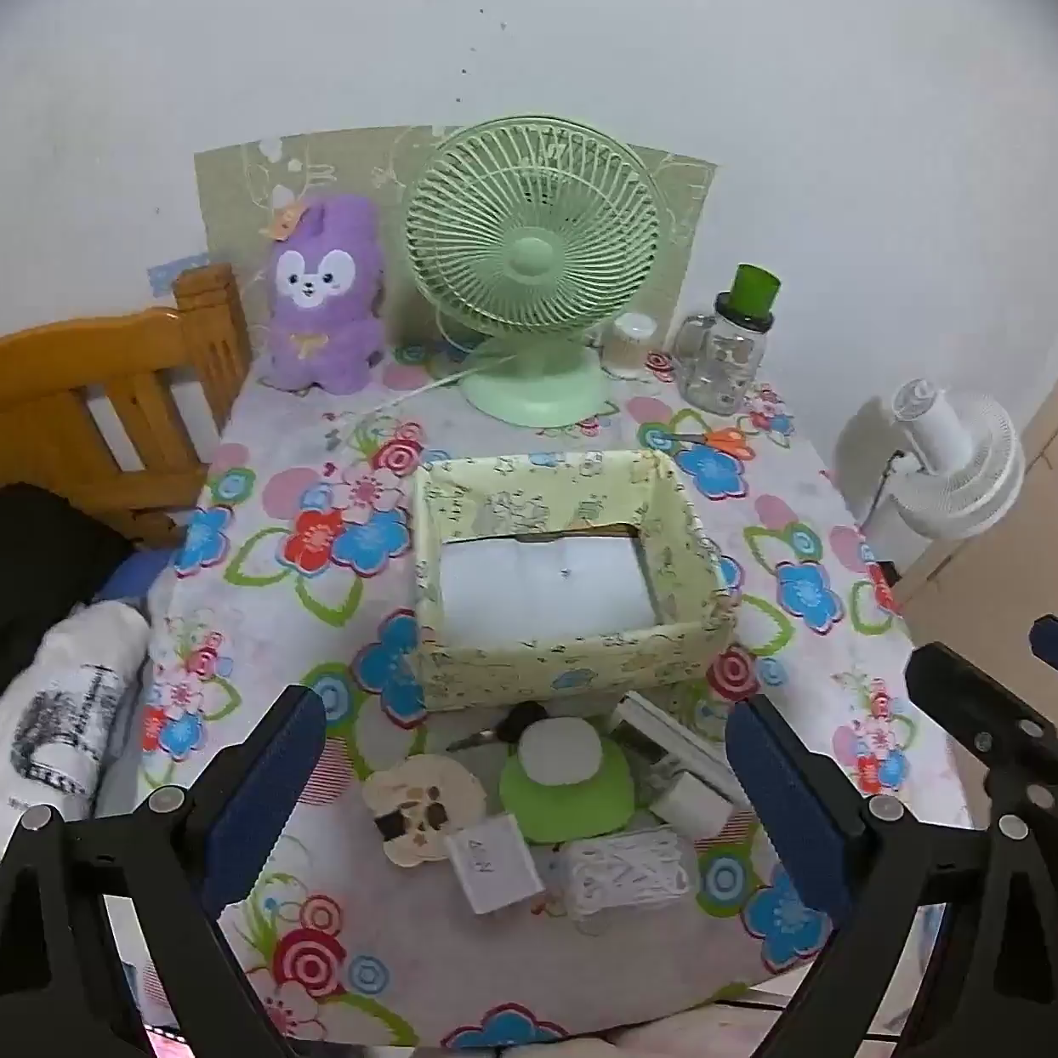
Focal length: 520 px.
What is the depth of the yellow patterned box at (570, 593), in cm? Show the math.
Actual span ≈ 17.6 cm
Edges: (556, 454), (580, 692)
Span in the image = √((580 − 556)² + (692 − 454)²) = 239 px
Distance = focal length × actual span ÷ span in the image = 520 × 17.6 ÷ 239 = 38.3 cm
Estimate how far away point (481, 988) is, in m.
0.248
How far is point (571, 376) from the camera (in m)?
0.592
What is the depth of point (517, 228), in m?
0.345
